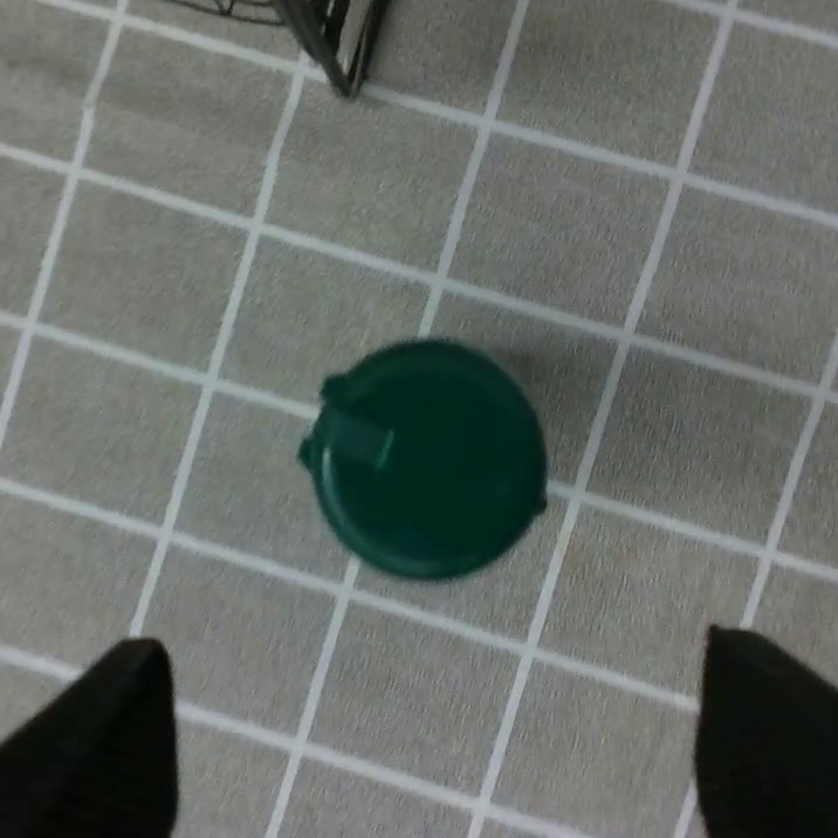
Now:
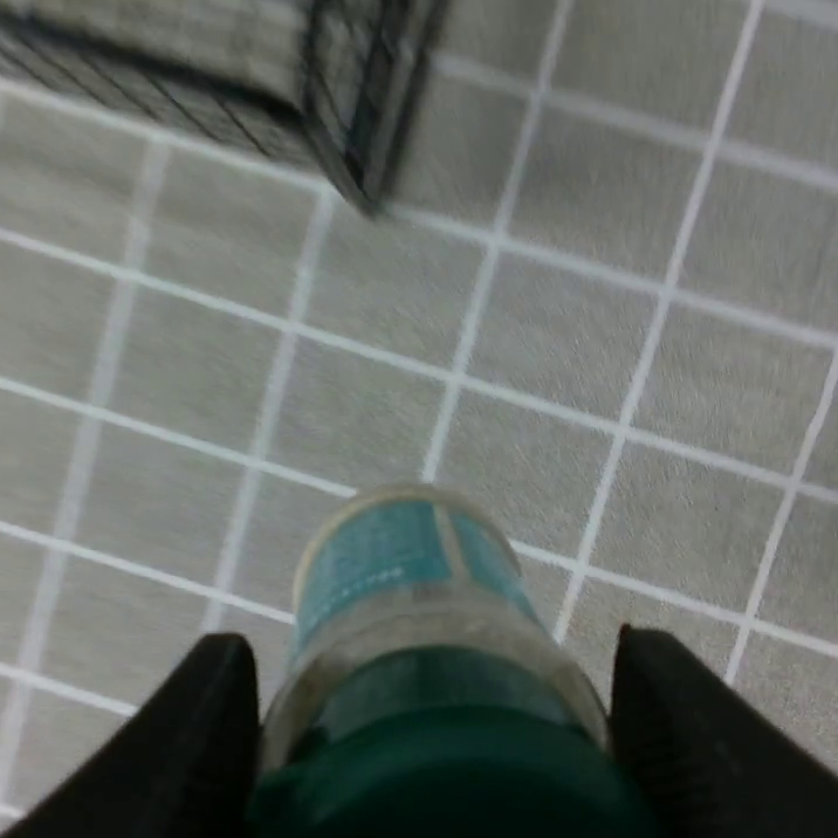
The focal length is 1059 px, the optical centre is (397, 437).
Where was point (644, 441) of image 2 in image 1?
[651, 349]
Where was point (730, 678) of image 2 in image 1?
[750, 619]
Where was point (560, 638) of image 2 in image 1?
[552, 578]
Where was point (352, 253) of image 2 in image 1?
[326, 142]
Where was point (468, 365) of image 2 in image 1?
[453, 266]
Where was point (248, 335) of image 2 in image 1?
[207, 237]
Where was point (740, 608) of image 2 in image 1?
[760, 538]
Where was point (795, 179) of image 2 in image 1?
[818, 49]
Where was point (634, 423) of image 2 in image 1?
[640, 328]
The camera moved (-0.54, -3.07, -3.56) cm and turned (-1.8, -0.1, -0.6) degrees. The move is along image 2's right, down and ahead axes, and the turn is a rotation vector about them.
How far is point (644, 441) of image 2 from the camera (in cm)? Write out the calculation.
Same point in image 1: (651, 349)
Lens distortion: small
With the camera's turn undone = (651, 349) rotated by (1.8, 0.1, 0.6) degrees = (655, 318)
Parallax in y = 318 − 441 = -123 px
Pixels from centre = 318 − 437 = -119 px
Depth = (focal length × move down − pixels from centre × move ahead) ÷ parallax = (1059 × (-3.07) − (-119) × (-3.56)) ÷ (-123) = (-3251.13 − 423.64) ÷ (-123) = -3674.77 ÷ (-123) = 29.9 cm
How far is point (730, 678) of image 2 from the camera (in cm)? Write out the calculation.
Same point in image 1: (750, 619)
Lens distortion: small
With the camera's turn undone = (750, 619) rotated by (1.8, 0.1, 0.6) degrees = (749, 589)
Parallax in y = 589 − 678 = -89 px
Pixels from centre = 589 − 437 = 152 px
Depth = (focal length × move down − pixels from centre × move ahead) ÷ parallax = (1059 × (-3.07) − 152 × (-3.56)) ÷ (-89) = (-3251.13 − (-541.12)) ÷ (-89) = -2710.01 ÷ (-89) = 30.4 cm
